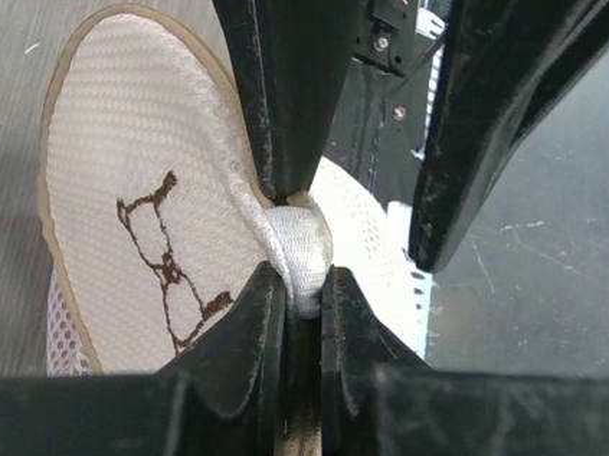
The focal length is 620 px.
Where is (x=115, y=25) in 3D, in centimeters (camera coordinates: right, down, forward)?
(-5.6, -6.0, 18.2)

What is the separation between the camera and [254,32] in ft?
0.333

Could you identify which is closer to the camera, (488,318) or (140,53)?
(140,53)

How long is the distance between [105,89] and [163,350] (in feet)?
0.267

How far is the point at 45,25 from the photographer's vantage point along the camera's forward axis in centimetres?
35.1

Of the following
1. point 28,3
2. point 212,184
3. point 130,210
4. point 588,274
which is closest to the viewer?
point 212,184

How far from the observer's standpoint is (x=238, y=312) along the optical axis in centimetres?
10.7

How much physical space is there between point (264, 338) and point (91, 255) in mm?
132

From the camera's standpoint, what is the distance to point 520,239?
0.539 m

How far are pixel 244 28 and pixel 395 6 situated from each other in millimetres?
416

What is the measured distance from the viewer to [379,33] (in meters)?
0.473

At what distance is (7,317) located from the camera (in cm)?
32.4

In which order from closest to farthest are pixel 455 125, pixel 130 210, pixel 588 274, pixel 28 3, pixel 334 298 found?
pixel 455 125 < pixel 334 298 < pixel 130 210 < pixel 28 3 < pixel 588 274

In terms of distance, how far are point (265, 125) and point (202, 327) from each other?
77 millimetres

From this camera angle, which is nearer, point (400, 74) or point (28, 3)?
point (28, 3)

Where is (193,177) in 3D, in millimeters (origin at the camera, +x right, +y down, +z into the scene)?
(-29, -14, 165)

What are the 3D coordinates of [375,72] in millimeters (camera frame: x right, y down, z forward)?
(54, -120, 474)

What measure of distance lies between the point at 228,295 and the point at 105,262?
0.197ft

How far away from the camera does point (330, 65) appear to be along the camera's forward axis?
0.123 m

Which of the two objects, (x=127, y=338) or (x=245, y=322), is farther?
(x=127, y=338)

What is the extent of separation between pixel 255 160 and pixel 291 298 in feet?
0.096

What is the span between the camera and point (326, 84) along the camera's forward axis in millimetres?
124

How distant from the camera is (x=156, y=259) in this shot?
184 mm
